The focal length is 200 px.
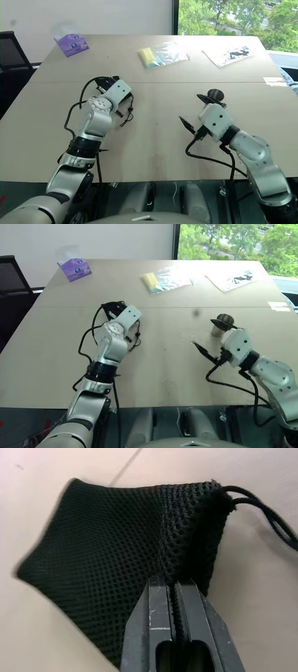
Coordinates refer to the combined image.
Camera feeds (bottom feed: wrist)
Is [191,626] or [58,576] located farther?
[58,576]

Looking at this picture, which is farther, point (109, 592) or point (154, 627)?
point (109, 592)

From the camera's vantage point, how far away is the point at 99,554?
0.411 feet

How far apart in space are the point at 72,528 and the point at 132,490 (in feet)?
0.17

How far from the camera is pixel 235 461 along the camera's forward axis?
0.317 ft

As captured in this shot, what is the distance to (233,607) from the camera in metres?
0.09

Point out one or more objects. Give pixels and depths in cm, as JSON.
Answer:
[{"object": "pouch", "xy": [122, 552], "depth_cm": 11.9}]

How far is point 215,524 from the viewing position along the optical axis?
8.7cm

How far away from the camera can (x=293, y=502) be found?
8.3 centimetres

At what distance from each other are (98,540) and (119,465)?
6.1 centimetres

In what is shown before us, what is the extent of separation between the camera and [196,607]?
6.8 cm

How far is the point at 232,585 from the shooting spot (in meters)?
0.09

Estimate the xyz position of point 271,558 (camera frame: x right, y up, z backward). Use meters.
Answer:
(0.053, 0.001, -0.086)

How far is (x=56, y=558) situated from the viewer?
0.467ft

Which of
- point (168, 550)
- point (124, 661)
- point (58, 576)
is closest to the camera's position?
point (124, 661)

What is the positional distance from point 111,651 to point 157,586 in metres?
0.05

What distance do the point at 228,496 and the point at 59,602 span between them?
114 mm

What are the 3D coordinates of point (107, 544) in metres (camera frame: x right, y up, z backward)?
(-0.026, 0.010, -0.126)
